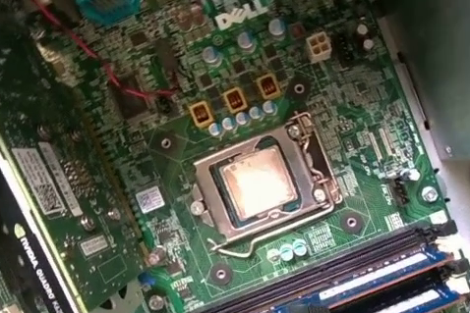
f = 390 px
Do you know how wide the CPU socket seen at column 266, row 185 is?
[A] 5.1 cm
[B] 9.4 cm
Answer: [A] 5.1 cm
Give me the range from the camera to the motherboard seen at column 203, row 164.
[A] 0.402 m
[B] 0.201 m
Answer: [B] 0.201 m
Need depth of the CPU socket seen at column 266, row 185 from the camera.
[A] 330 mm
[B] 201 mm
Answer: [B] 201 mm
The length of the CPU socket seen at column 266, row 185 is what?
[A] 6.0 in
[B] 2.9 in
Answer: [B] 2.9 in
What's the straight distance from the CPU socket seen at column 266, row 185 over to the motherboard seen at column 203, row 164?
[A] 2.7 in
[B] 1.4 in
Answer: [B] 1.4 in
